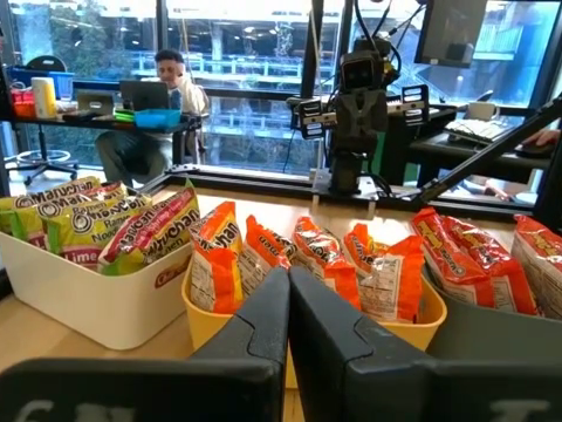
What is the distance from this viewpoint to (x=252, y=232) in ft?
1.150

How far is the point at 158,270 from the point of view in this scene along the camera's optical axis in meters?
0.321

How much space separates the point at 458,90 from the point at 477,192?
107.37 inches

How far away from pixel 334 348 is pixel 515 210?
0.815 meters

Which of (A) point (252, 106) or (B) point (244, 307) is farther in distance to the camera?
(A) point (252, 106)

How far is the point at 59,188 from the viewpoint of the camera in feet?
1.318

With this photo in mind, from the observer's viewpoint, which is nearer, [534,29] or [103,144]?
[103,144]

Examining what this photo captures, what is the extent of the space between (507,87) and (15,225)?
3.719m

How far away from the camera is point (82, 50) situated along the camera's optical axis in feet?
10.667

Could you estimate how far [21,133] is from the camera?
3.546 m

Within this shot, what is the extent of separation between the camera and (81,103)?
2.188 m

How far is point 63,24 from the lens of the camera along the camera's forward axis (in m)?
3.188

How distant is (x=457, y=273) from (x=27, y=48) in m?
4.105

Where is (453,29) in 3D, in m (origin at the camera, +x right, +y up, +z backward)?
(0.528, 0.557, -1.212)

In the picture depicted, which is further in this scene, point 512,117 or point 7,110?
point 512,117

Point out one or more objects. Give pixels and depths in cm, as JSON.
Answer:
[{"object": "white bin", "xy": [94, 298], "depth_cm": 30.9}, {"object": "orange bin", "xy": [205, 322], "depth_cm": 28.3}]

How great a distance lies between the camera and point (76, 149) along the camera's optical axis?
139.28 inches

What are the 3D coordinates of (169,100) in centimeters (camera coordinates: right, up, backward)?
(-68.1, 67.1, -225.3)
